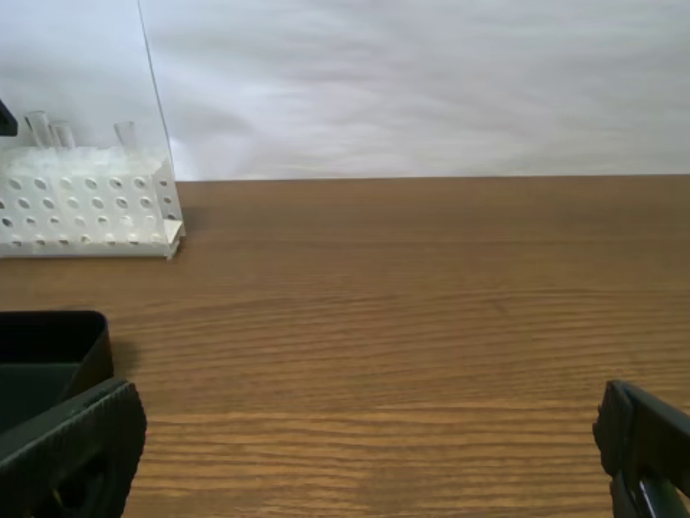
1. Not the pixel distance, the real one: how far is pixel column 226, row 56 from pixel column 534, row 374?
My estimate is 0.472 m.
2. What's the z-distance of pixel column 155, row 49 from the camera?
That's 0.544 m.
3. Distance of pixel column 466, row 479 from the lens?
0.260 m or so.
